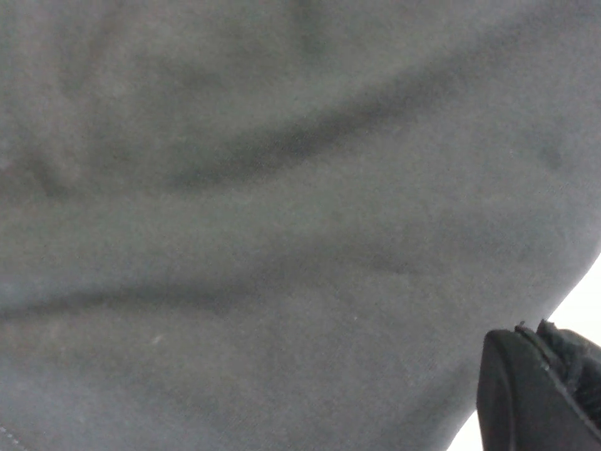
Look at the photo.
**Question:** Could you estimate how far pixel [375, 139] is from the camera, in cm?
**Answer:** 19.1cm

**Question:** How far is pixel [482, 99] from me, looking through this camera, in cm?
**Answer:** 19.2cm

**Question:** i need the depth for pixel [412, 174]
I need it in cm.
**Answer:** 18.8cm

